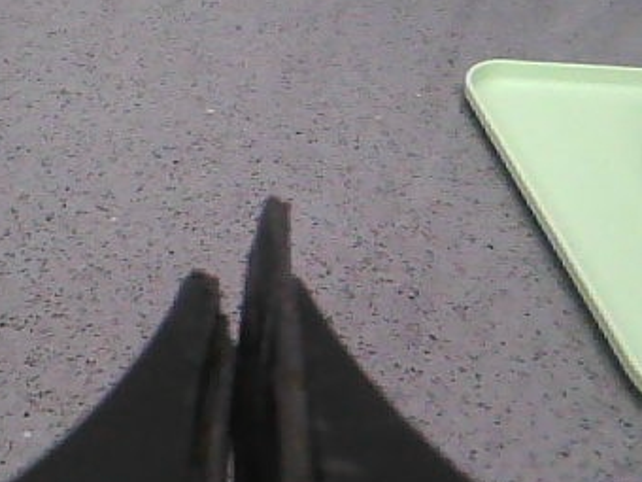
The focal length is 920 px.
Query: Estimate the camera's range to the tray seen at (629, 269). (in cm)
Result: 44
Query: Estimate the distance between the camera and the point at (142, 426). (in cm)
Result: 8
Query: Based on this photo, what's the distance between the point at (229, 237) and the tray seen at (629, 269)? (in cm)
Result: 18
